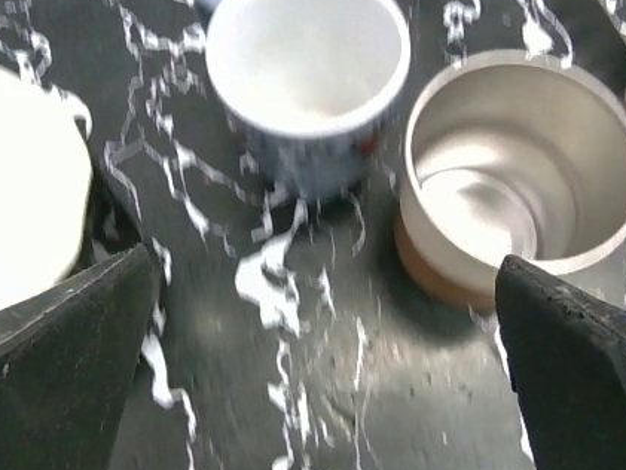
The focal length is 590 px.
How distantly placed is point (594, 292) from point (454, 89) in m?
0.117

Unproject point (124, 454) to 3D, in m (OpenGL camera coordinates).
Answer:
(-0.074, -0.086, -0.236)

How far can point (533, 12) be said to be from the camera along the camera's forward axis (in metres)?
0.300

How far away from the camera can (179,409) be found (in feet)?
0.790

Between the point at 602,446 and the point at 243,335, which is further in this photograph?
the point at 243,335

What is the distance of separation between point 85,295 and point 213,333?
139mm

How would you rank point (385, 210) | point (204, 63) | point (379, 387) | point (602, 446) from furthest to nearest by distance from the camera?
1. point (204, 63)
2. point (385, 210)
3. point (379, 387)
4. point (602, 446)

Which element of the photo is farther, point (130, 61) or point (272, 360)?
point (130, 61)

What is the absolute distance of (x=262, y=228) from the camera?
0.264 m

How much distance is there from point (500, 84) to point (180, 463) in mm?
189

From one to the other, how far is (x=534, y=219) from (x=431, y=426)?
9.7 cm

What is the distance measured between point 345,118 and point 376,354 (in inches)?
4.31

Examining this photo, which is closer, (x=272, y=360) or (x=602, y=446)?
(x=602, y=446)

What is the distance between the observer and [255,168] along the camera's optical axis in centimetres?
27.4

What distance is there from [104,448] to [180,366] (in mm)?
122

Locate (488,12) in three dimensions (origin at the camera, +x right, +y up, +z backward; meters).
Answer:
(0.094, 0.118, -0.301)

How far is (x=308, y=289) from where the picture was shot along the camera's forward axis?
25.5 centimetres

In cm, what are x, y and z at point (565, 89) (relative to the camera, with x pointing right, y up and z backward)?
(8.9, 5.1, -20.1)

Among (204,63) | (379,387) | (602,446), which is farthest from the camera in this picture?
(204,63)

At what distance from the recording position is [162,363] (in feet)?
0.809

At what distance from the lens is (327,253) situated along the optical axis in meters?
0.260

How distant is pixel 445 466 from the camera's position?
23.2 cm

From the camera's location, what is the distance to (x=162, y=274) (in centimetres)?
25.9
